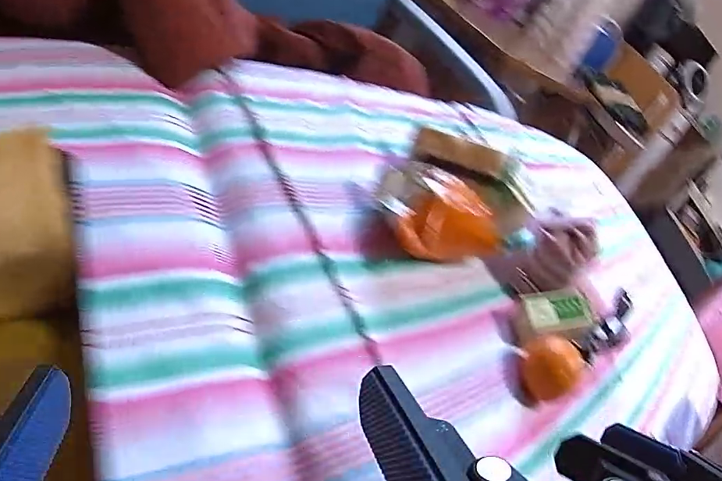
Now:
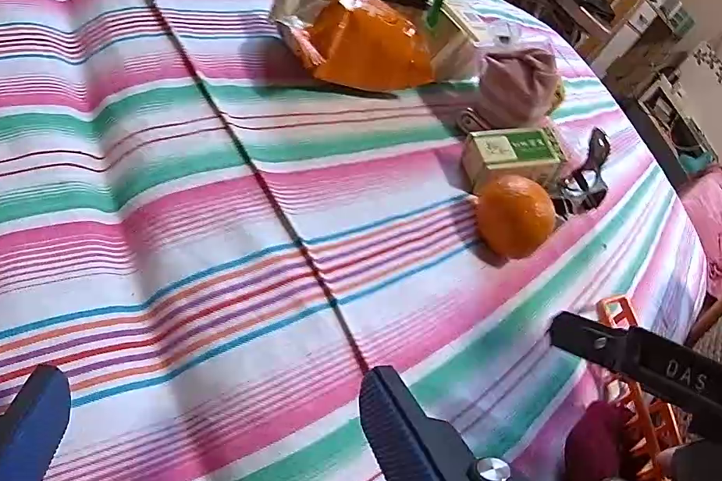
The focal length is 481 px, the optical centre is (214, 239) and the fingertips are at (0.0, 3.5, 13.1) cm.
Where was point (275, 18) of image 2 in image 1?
[379, 197]
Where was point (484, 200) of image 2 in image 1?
[529, 357]
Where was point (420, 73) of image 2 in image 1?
[487, 247]
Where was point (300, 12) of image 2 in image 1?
[404, 199]
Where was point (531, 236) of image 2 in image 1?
[562, 385]
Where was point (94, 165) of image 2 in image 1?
[247, 328]
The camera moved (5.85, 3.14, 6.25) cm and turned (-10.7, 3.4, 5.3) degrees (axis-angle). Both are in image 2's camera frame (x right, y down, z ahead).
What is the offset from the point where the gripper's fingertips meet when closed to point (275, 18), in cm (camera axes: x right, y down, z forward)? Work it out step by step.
In image 1: (379, 197)
Lens distortion: too large to triangulate
Estimated depth ≈ 27.2 cm
Right of the camera ≈ 3.8 cm
Down from the camera ≈ -13.6 cm
Offset = (right, down, depth) − fingertips = (3.8, -13.6, 27.2) − (0.0, 3.5, 13.1) = (3.8, -17.1, 14.1) cm
Between the fingers? no
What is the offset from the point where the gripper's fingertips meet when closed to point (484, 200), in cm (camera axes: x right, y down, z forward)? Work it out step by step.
In image 1: (529, 357)
Lens distortion: too large to triangulate
Estimated depth ≈ 24.3 cm
Right of the camera ≈ 15.4 cm
Down from the camera ≈ -2.2 cm
Offset = (right, down, depth) − fingertips = (15.4, -2.2, 24.3) − (0.0, 3.5, 13.1) = (15.4, -5.7, 11.2) cm
Between the fingers? no
